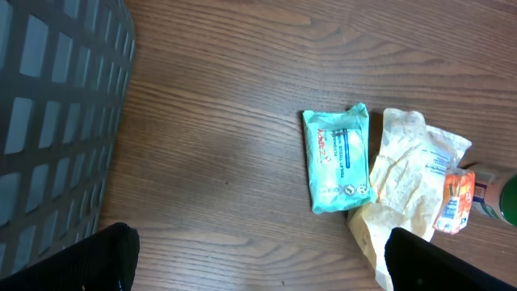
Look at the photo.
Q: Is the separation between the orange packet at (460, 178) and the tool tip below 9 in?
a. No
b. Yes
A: a
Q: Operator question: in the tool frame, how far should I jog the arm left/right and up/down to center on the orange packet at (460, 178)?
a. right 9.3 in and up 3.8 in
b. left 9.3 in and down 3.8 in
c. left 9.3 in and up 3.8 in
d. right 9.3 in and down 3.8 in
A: d
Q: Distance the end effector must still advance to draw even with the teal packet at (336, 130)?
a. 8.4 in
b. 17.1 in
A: a
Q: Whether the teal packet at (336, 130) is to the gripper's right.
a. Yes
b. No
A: a
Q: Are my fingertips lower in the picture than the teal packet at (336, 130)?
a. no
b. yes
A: b
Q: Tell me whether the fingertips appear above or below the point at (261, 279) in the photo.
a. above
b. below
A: a
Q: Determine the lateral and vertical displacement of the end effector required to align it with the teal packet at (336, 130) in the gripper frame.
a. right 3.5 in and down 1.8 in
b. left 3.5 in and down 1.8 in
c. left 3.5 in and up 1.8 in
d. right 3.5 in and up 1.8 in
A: a
